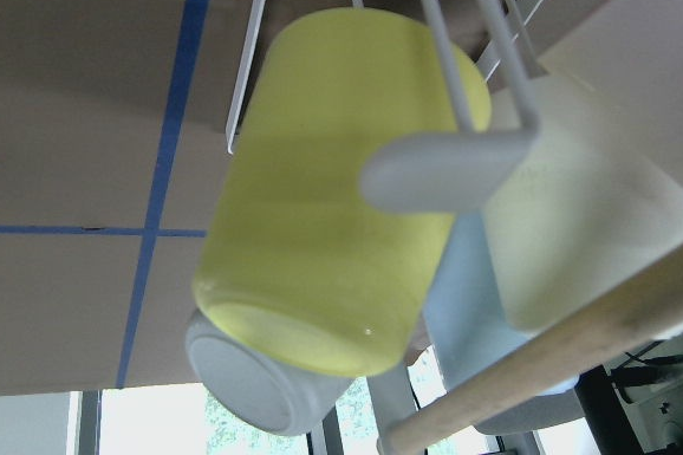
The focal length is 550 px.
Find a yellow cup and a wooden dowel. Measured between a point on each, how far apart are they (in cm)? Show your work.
Yellow cup: at (312, 277), depth ≈ 11.6 cm
Wooden dowel: at (645, 306), depth ≈ 11.1 cm
Offset across the image ≈ 6.8 cm
Depth offset = 11.6 − 11.1 = 0.5 cm
Total distance = √(offset across the image² + depth offset²) = √(6.8² + 0.5²) = 6.8 cm
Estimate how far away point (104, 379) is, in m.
0.65
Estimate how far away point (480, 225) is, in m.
0.21
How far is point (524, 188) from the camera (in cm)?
18.0
